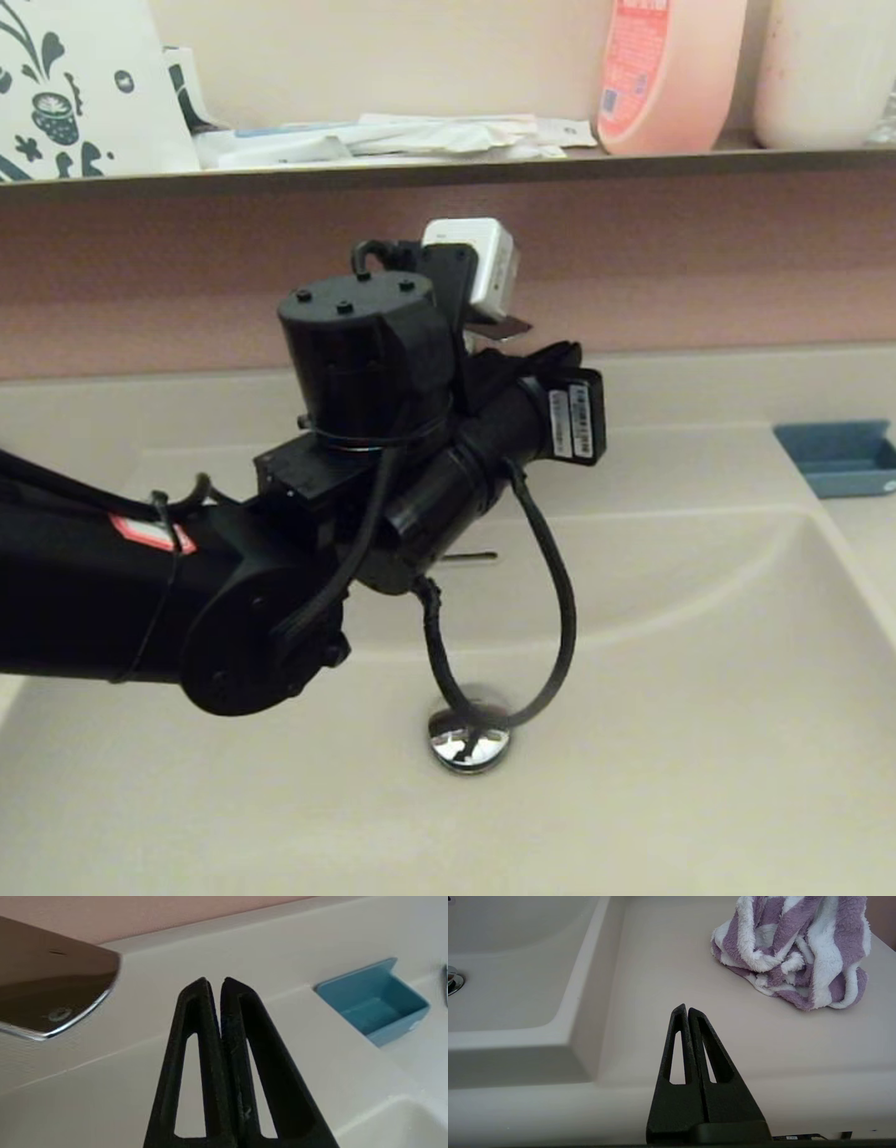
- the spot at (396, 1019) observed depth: 469 millimeters.
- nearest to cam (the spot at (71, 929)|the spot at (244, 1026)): The spot at (244, 1026).
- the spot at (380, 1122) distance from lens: 326 millimeters.
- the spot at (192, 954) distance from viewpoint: 314 millimeters.
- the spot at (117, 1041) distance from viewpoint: 318 millimeters.
